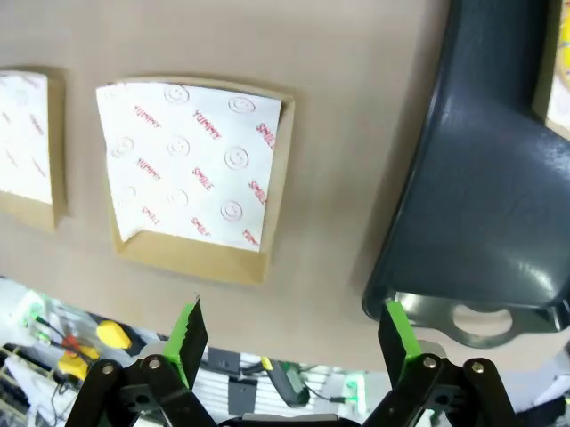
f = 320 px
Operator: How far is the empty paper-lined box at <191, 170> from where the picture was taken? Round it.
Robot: In camera coordinates, the empty paper-lined box at <191, 170> has a depth of 24 cm.
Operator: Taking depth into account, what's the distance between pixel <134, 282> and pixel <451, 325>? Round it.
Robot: The 3D distance between pixel <134, 282> and pixel <451, 325> comes to 32 cm.
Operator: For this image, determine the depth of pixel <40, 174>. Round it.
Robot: The distance between the camera and pixel <40, 174> comes out to 25 cm.
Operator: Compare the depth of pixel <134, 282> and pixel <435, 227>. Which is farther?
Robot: Of the two, pixel <134, 282> and pixel <435, 227>, the farther is pixel <134, 282>.
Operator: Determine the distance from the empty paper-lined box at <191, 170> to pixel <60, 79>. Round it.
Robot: The actual distance between the empty paper-lined box at <191, 170> and pixel <60, 79> is close to 15 cm.
